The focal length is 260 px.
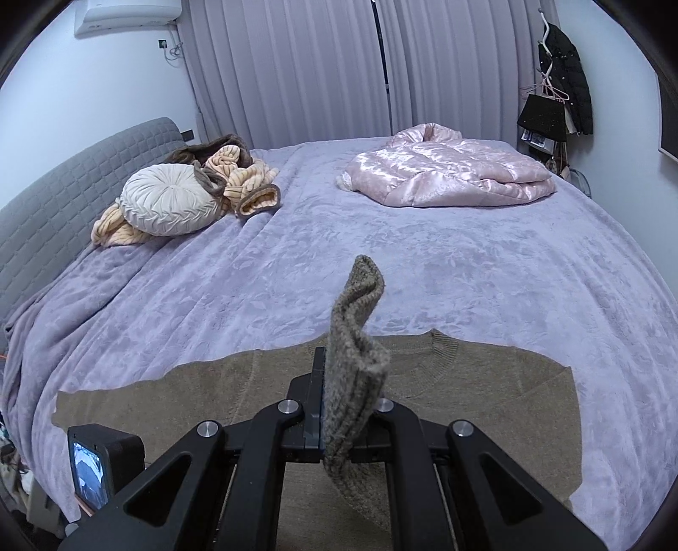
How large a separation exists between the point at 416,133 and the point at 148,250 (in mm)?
1085

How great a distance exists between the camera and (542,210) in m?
0.48

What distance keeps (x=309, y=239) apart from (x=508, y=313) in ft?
1.27

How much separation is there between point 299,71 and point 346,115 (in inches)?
17.44

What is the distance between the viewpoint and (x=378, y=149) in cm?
96.5

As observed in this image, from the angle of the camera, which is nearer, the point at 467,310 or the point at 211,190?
the point at 467,310

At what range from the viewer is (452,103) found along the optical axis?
1175 mm

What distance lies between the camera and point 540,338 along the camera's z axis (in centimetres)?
25.8

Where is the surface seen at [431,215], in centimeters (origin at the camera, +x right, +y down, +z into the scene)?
(21.7, -16.2, 52.4)

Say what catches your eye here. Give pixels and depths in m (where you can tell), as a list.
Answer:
- folded pink puffer jacket [449, 170]: 0.531 m
- grey headboard [55, 196]
- round cream cushion [169, 198]: 0.596 m

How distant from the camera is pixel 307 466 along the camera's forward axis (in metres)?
0.21

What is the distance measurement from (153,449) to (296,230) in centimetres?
49.3

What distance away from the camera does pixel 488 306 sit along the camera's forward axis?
1.032 feet

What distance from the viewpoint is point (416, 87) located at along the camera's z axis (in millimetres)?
1167

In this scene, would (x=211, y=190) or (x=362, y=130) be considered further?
(x=362, y=130)

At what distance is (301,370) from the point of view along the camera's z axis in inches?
11.90

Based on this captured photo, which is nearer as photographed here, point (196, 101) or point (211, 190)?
point (211, 190)

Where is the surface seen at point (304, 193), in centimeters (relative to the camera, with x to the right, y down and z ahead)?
(-8.0, -27.6, 71.4)
